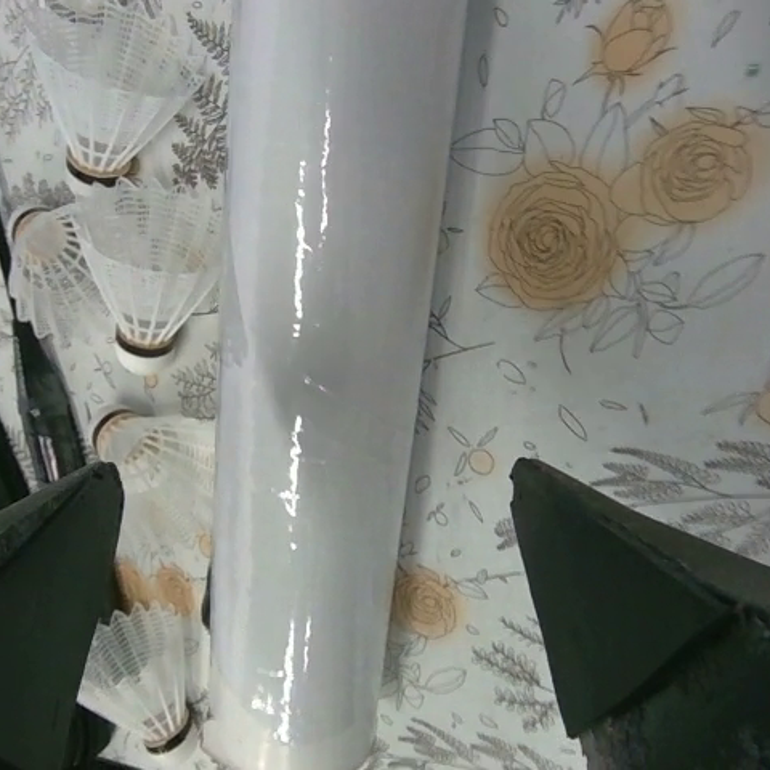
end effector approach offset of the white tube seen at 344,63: 9.3 cm
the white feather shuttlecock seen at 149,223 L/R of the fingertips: Left
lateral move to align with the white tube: 0.7 cm to the right
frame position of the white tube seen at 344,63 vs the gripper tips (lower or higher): Higher
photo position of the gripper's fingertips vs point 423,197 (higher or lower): Lower
